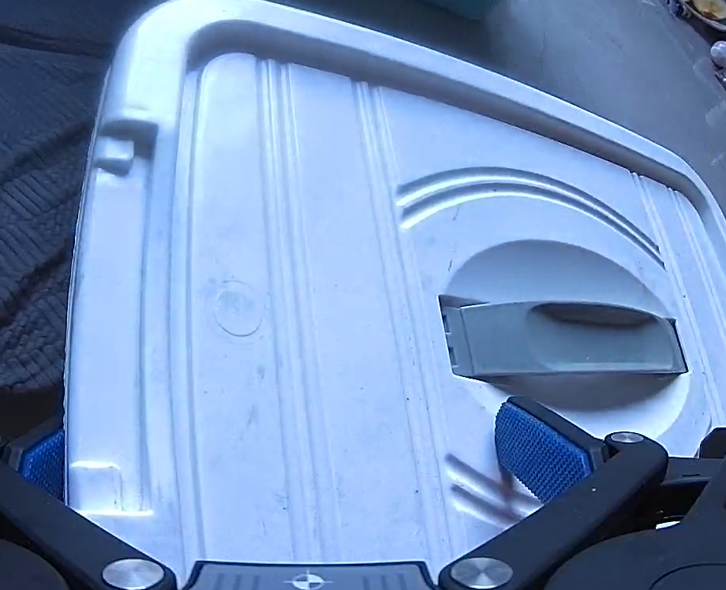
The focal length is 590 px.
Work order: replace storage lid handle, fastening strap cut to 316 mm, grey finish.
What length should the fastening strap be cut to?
316 mm
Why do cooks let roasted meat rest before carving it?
Resting lets the juices settle back through the meat, so less runs out when it's cut.
Is the spot at x=654, y=509 nearer the camera than the spot at pixel x=594, y=31 is?
Yes.
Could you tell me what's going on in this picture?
A gripper with padded fingers is reaching over a large, pale plastic lid or panel that has moulded ridges and a grey handle set in a round recess. Dark textured fabric lies to the left, and a plain grey surface shows behind it at the upper right.
So how far is the spot at x=139, y=568 from the spot at pixel x=594, y=31? (in mm) Just the number.
677
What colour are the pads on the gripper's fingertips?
Blue
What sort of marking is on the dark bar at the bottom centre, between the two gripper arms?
A small quartered circle with crosshairs
